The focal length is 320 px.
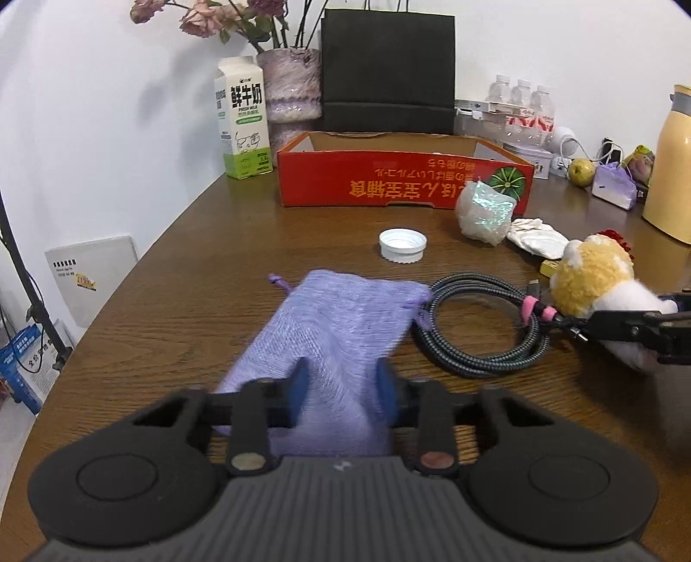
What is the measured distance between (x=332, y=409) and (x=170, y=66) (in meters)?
0.785

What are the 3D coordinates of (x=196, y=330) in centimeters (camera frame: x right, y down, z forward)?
(-10.1, 2.8, 20.4)

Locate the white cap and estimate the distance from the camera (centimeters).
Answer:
(403, 244), 26.7 centimeters

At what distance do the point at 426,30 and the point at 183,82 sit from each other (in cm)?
52.7

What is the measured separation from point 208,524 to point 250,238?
0.303 meters

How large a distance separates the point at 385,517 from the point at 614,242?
237 mm

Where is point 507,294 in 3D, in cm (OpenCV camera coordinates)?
(11.5, 0.4, 20.6)

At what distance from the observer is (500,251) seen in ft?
0.941

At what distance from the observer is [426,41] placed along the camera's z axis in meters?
0.451

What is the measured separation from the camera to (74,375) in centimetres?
16.0

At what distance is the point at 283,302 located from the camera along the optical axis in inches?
8.99

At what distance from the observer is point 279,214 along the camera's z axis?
375mm

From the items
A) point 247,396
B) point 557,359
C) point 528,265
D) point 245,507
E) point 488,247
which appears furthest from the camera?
point 488,247

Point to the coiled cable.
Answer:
(480, 322)

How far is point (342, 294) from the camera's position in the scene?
8.11 inches

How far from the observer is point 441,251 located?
286mm

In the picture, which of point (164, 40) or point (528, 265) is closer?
point (528, 265)

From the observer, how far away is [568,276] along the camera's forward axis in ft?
0.585

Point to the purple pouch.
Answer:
(333, 342)

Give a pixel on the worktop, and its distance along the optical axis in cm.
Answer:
(216,242), 31.6 cm

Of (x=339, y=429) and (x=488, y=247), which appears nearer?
(x=339, y=429)
